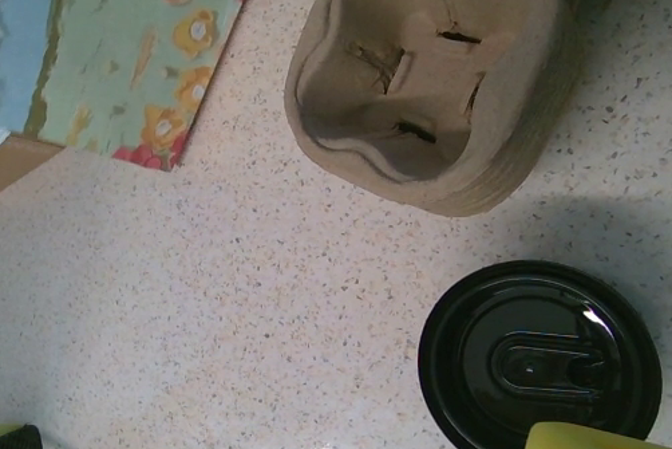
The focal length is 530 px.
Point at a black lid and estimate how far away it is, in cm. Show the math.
Pixel: (530, 342)
Edge pixels: (425, 399), (645, 327)
Apparent span = sqrt((645 - 425)**2 + (399 - 327)**2) = 231 px
Physical span ~ 9.1 cm
Depth = focal length * physical span / apparent span = 530 * 9.1 / 231 = 20.9 cm
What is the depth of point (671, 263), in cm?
23.0
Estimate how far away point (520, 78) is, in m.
0.182
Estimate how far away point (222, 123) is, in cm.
40.9
